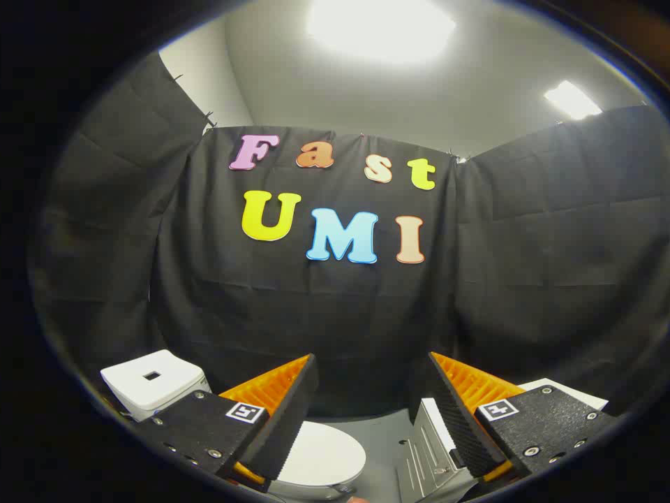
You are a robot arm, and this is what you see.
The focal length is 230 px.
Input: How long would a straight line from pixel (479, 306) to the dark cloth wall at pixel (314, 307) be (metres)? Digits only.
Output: 0.789
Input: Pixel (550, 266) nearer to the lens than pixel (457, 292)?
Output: yep
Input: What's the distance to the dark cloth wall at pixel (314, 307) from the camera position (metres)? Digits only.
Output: 1.068
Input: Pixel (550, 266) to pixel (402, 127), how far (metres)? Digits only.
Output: 2.386
